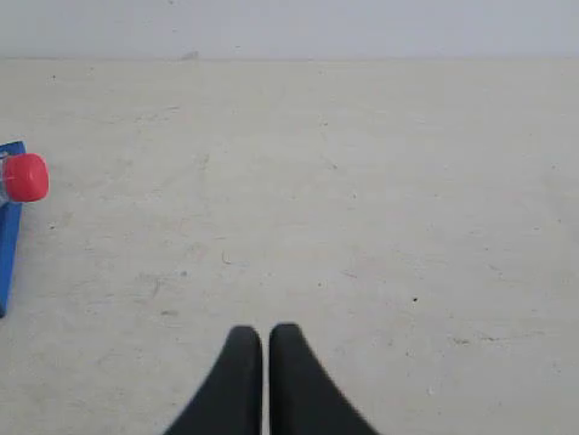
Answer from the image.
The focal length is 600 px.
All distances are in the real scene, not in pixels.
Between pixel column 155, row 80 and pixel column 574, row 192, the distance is 0.427m.
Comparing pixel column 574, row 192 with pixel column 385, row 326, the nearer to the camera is pixel column 385, row 326.
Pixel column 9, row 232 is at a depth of 0.415m.
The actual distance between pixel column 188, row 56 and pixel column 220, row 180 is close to 0.267m.
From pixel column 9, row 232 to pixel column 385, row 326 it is 0.265m.
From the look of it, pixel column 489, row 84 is 0.591m from the camera.
